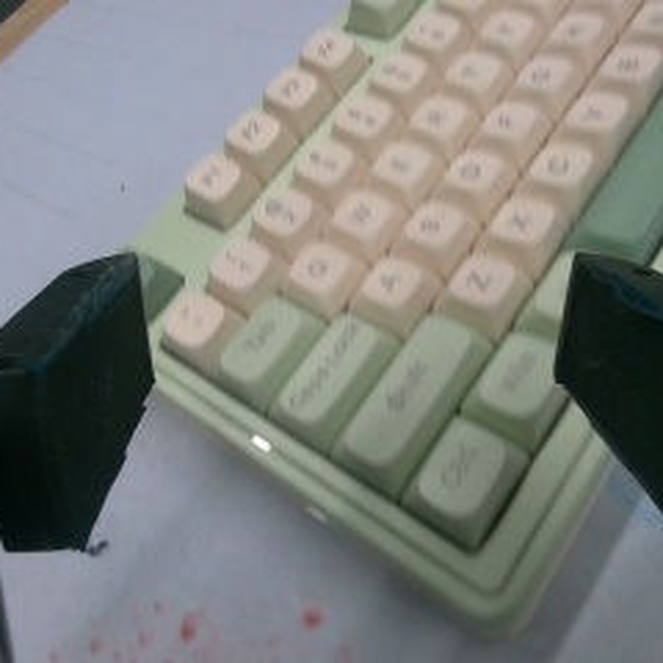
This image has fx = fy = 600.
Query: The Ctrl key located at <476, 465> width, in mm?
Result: Approximately 16 mm.
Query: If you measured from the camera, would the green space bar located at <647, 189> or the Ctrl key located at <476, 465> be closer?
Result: That would be the Ctrl key.
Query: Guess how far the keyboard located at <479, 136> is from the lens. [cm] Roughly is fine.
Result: That's 16 cm.
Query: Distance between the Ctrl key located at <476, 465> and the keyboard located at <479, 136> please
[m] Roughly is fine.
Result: Around 0.09 m.
